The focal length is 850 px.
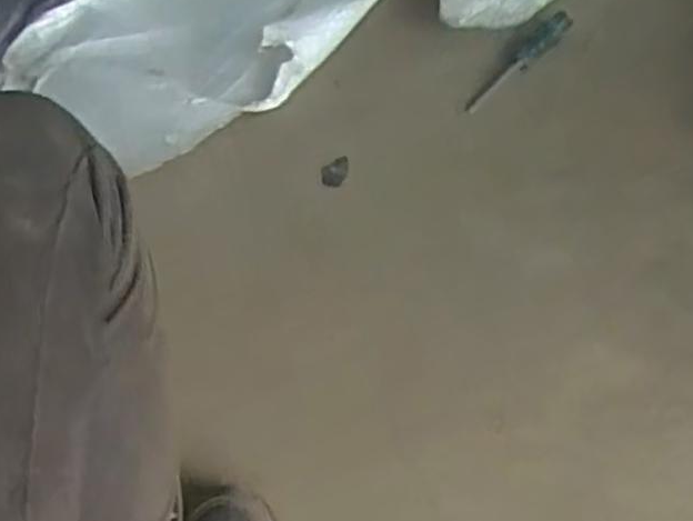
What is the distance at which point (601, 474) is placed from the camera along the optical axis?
72.9 cm

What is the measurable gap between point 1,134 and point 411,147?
63.3cm

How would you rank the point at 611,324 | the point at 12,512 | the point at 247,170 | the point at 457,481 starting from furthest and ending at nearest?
the point at 247,170, the point at 611,324, the point at 457,481, the point at 12,512

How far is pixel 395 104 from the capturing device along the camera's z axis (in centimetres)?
98.3

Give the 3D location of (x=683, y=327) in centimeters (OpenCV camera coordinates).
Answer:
(31.5, 6.2, 81.1)

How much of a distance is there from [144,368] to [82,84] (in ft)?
2.010

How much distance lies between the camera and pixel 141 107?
927 mm

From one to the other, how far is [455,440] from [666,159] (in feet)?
1.341

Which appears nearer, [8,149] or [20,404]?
[20,404]

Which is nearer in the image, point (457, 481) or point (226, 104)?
point (457, 481)

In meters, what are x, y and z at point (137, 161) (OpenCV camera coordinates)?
(-0.229, -0.108, 0.924)

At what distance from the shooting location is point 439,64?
3.317ft

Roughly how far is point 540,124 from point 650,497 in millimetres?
435

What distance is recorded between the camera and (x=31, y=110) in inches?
15.09

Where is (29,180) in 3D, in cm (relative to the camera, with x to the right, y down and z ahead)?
(-13.5, -3.4, 35.8)

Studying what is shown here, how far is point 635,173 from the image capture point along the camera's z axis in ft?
3.023

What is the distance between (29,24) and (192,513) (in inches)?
27.91

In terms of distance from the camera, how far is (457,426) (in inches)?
29.97

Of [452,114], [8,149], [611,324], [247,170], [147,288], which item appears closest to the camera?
[8,149]

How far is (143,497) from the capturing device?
1.420 feet

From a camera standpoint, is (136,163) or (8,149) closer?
(8,149)

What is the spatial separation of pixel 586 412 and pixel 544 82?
426mm

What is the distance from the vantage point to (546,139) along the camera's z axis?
958 millimetres
